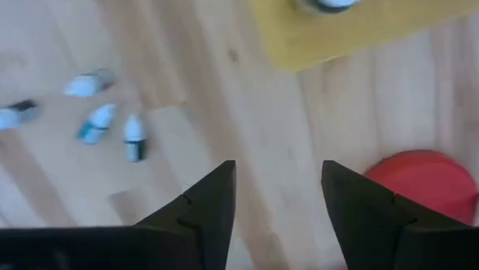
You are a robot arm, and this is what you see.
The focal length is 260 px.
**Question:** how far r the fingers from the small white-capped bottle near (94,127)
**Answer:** 21.8 cm

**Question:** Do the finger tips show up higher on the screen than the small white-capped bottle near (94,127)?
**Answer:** no

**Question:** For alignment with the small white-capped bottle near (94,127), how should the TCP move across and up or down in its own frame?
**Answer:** left 16.5 cm, then down 3.6 cm

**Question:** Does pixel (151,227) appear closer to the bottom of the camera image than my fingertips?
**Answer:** yes

